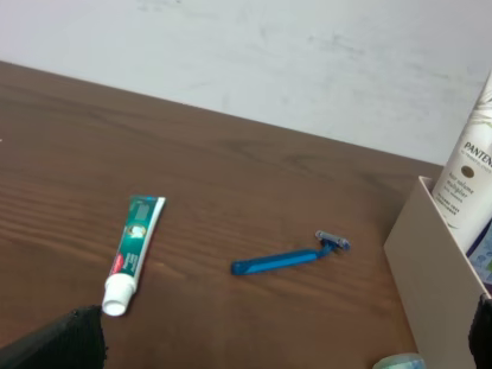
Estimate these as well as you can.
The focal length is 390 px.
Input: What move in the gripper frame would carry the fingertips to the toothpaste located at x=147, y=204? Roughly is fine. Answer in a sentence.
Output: Move 12 centimeters left, 10 centimeters down and 24 centimeters forward.
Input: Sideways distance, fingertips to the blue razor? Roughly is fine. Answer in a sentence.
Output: It's 2 centimeters right.
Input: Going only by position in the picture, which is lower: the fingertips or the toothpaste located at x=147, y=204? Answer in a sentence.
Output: The fingertips are lower in the picture.
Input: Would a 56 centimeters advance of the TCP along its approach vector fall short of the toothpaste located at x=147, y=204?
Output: no
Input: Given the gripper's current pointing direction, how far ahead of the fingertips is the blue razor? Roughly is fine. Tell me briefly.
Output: 22 centimeters along the approach axis.
